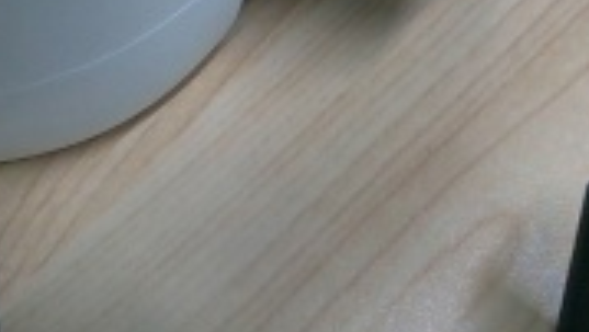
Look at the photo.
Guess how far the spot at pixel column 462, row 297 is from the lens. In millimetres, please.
107 millimetres.
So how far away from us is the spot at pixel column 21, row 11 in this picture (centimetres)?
8.6 centimetres.
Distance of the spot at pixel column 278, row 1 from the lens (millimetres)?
132 millimetres.
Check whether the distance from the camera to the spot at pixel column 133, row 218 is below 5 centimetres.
Nope.
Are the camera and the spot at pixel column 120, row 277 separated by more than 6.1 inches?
Nope.
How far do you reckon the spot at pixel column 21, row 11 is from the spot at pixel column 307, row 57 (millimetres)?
54 millimetres.
